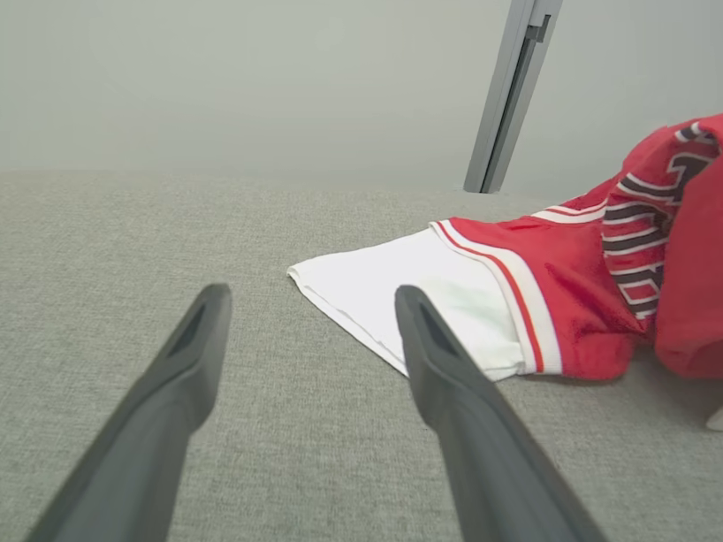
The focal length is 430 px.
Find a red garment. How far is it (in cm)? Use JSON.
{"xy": [699, 232], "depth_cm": 17.3}
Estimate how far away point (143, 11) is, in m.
0.589
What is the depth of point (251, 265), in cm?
27.6
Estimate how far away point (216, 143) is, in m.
0.688
